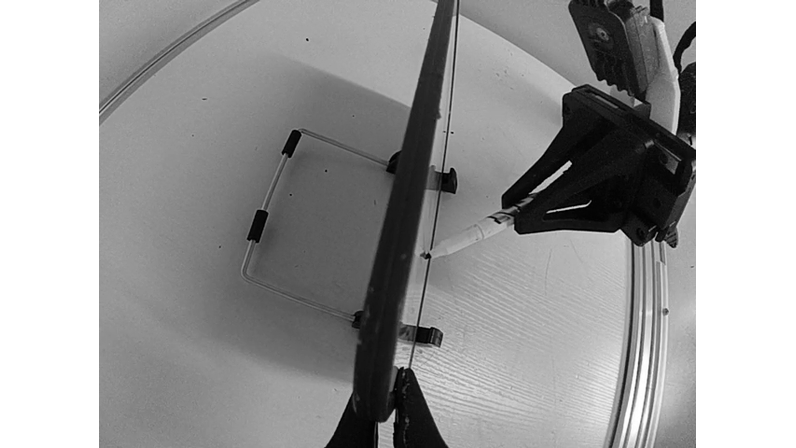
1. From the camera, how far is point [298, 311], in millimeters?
About 240 millimetres
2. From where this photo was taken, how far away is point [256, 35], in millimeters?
About 364 millimetres
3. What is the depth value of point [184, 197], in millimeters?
About 250 millimetres
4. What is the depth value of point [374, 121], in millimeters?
About 345 millimetres
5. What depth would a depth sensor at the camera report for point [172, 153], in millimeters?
About 263 millimetres
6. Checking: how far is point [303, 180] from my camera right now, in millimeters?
About 290 millimetres
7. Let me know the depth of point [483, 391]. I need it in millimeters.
About 249 millimetres
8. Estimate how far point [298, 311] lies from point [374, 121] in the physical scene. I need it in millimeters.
About 218 millimetres
